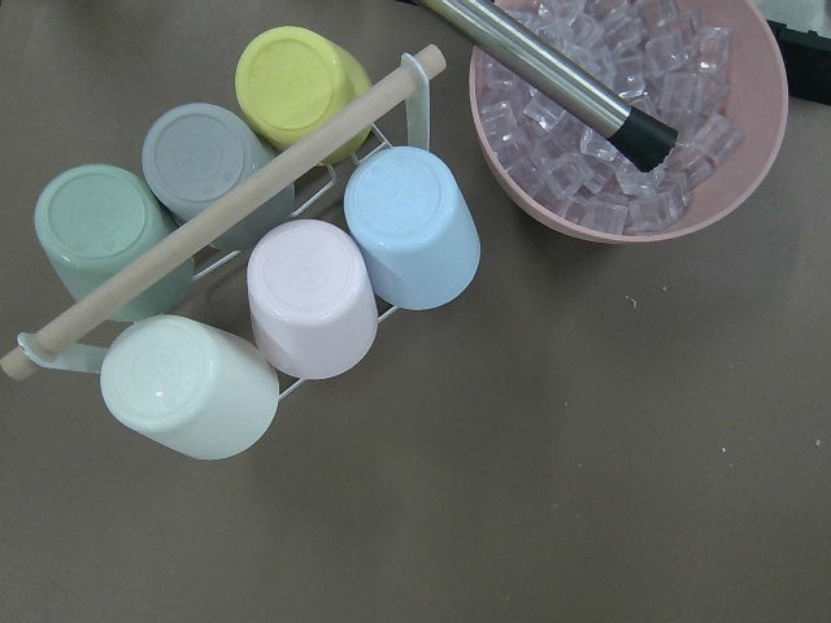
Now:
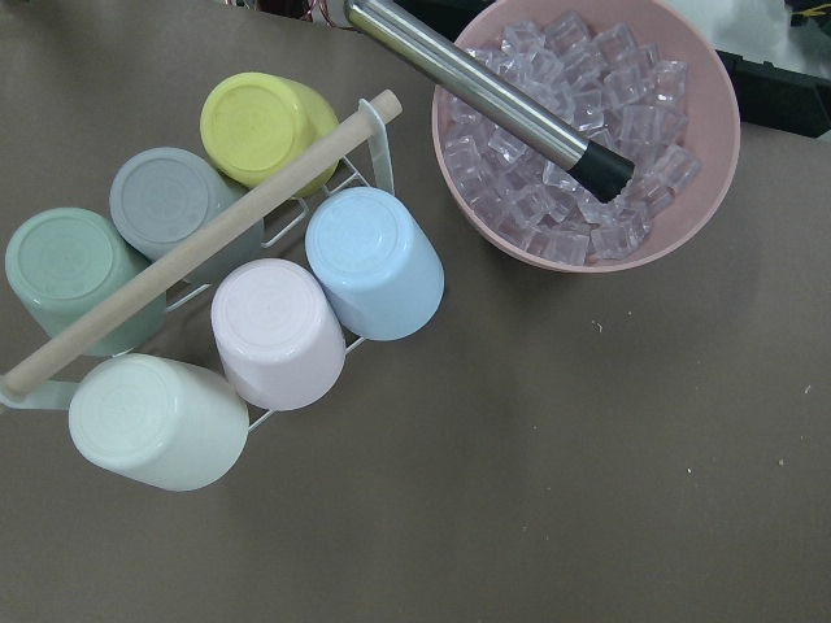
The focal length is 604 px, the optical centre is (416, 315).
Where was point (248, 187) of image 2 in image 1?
[283, 147]
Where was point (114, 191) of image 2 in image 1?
[147, 148]
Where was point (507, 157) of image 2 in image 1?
[543, 125]
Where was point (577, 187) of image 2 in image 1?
[615, 157]
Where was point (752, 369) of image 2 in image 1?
[789, 347]
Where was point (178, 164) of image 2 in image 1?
[213, 120]
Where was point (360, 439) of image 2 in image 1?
[387, 413]
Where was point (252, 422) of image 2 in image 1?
[282, 391]
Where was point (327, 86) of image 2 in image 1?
[356, 53]
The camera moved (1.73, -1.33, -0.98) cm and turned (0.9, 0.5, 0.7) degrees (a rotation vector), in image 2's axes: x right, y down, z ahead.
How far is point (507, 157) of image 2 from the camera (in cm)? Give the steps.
Same point in image 1: (543, 125)
Lens distortion: small
Without the rotation = (543, 125) rotated by (-0.9, -0.5, -0.7) degrees = (535, 134)
Parallax in x = 535 - 507 = 28 px
Pixels from centre = 535 - 416 = 119 px
Depth = (focal length * move right - pixels from centre * move ahead) / parallax = (604 * 1.73 - 119 * (-0.98)) / 28 = (1044.92 - (-116.62)) / 28 = 1161.54 / 28 = 41.5 cm
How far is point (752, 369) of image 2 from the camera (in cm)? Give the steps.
Same point in image 1: (789, 347)
Lens distortion: small
Without the rotation = (789, 347) rotated by (-0.9, -0.5, -0.7) degrees = (783, 352)
Parallax in x = 783 - 752 = 31 px
Pixels from centre = 783 - 416 = 367 px
Depth = (focal length * move right - pixels from centre * move ahead) / parallax = (604 * 1.73 - 367 * (-0.98)) / 31 = (1044.92 - (-359.66)) / 31 = 1404.58 / 31 = 45.3 cm
